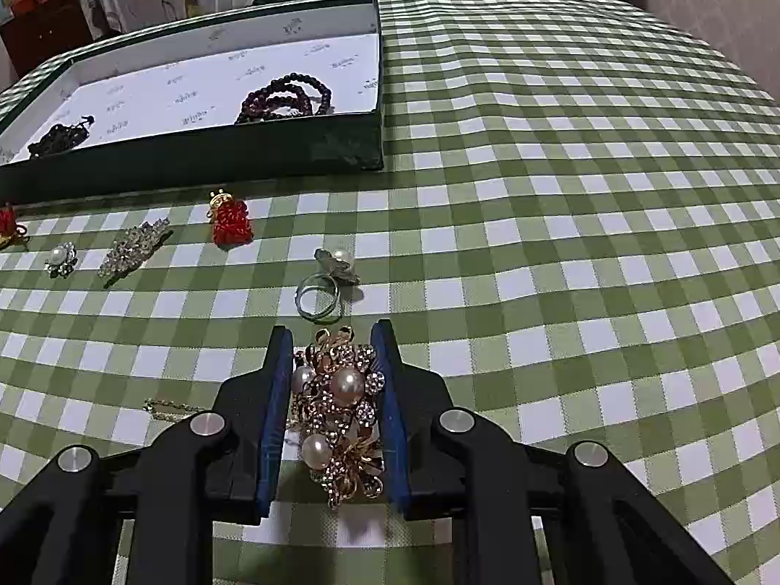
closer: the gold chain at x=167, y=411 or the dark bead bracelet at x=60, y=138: The gold chain
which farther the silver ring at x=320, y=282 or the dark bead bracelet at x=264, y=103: The dark bead bracelet
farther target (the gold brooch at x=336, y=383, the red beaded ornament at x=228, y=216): The red beaded ornament
